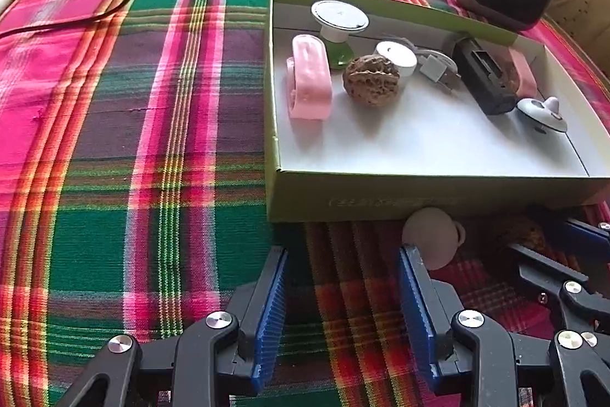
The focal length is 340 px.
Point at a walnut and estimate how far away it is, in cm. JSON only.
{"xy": [371, 80], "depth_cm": 16.8}
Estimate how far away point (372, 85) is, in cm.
16.9
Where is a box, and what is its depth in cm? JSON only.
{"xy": [426, 150], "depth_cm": 18.1}
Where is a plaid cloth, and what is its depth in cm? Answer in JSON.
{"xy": [83, 200], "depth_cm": 11.6}
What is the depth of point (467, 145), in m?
0.193
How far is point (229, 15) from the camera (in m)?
0.213
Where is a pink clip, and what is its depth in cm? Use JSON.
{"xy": [310, 87], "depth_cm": 15.3}
